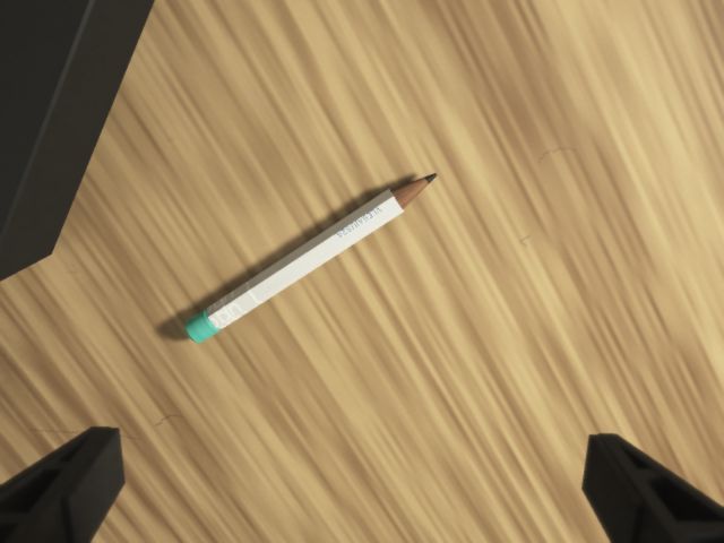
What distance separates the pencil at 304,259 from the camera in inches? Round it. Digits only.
8

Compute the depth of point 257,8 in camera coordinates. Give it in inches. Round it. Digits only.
7

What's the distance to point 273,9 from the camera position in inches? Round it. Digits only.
7

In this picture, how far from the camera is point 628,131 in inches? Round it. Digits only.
7

